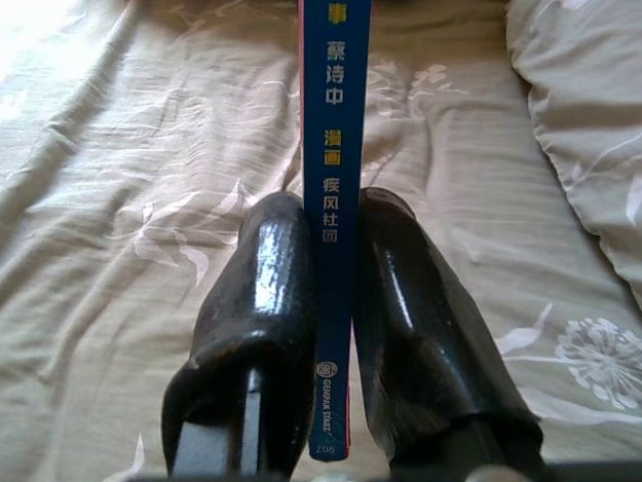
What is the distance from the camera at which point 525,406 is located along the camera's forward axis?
68 millimetres

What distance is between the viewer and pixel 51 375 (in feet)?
0.897

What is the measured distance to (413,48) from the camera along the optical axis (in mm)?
514

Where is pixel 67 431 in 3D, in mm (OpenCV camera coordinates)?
(-157, 117, 253)

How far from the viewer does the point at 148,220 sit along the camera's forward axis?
34.7 centimetres

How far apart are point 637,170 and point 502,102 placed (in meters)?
0.184

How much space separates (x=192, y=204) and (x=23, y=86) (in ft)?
0.934

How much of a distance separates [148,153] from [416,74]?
12.48 inches

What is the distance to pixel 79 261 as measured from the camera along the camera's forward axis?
0.324 meters

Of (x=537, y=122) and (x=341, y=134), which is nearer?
(x=341, y=134)

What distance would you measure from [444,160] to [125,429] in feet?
1.133

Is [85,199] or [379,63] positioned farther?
[379,63]

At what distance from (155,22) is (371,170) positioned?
0.385 meters

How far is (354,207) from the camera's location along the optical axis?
0.252ft

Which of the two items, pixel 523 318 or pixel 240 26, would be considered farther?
pixel 240 26

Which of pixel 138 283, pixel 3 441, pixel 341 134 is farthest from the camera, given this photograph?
pixel 138 283

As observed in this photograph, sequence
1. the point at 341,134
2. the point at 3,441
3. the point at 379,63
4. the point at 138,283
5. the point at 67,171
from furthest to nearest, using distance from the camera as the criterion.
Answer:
the point at 379,63 → the point at 67,171 → the point at 138,283 → the point at 3,441 → the point at 341,134

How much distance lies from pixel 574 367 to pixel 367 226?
26.9 centimetres

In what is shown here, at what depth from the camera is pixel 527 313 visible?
0.298 m

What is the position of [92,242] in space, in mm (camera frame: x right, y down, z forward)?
(-186, 1, 334)

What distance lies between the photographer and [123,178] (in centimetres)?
37.6

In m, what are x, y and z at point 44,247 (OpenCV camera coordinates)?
(-0.221, 0.005, 0.326)

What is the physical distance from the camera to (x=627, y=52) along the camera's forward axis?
1.134 feet
